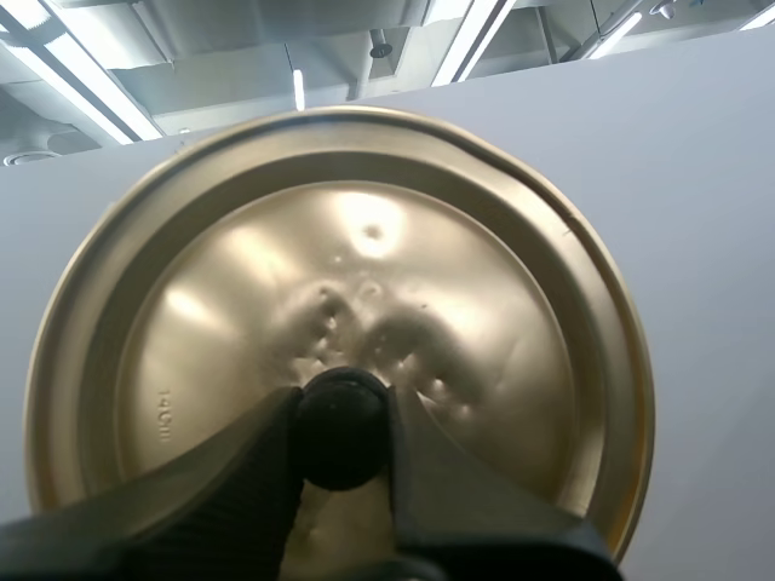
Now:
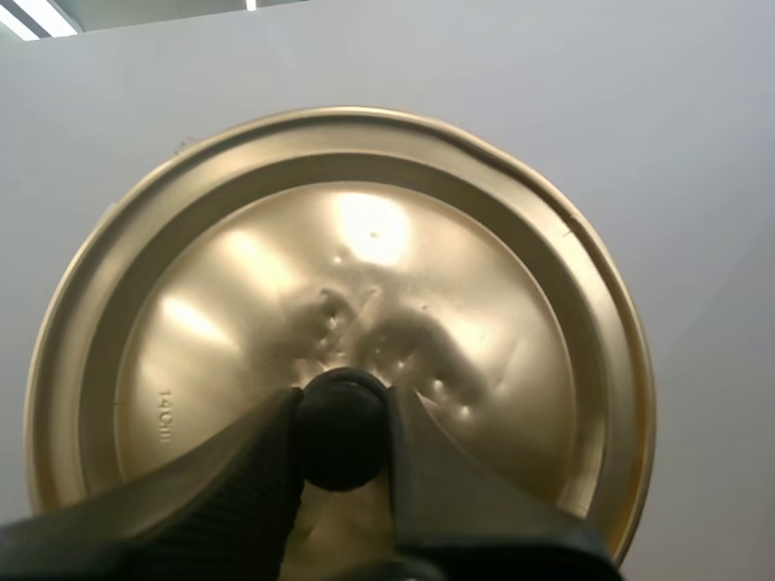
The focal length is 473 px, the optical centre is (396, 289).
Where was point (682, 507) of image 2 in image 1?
out of view
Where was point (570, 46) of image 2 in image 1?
[609, 126]
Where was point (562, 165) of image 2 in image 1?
[607, 237]
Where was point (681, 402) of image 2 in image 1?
[752, 483]
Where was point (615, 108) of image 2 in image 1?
[657, 181]
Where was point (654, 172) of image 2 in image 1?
[701, 242]
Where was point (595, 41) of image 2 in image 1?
[633, 121]
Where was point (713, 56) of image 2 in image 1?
[754, 129]
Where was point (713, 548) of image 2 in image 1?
out of view
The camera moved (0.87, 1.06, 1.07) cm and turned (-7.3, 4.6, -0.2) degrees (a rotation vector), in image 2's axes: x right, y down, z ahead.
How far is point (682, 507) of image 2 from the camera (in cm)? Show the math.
In image 1: out of view, so can't triangulate
Depth by eye ~ 53.9 cm
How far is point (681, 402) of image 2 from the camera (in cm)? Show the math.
In image 1: (752, 483)
Lens distortion: small
Without the rotation = (752, 483) rotated by (7.3, -4.6, 0.2) degrees = (683, 409)
Shift in y = 409 - 402 = 7 px, too small to triangulate
Depth by eye ~ 51.5 cm
